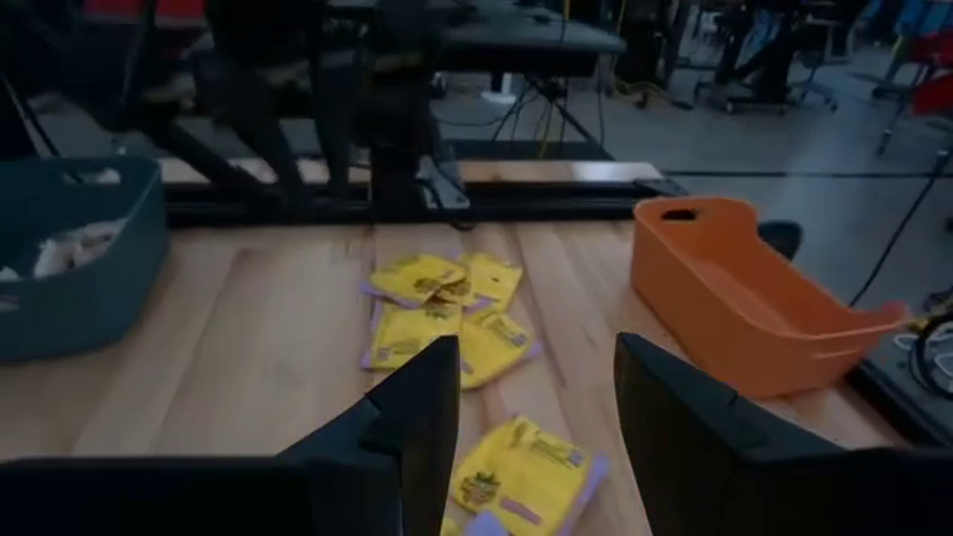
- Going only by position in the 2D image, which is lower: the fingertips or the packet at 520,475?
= The packet at 520,475
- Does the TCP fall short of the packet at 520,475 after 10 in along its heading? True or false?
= False
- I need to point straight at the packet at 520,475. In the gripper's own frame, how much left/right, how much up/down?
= 0.5 in to the right, 6.5 in down
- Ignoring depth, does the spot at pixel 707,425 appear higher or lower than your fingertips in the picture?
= Lower
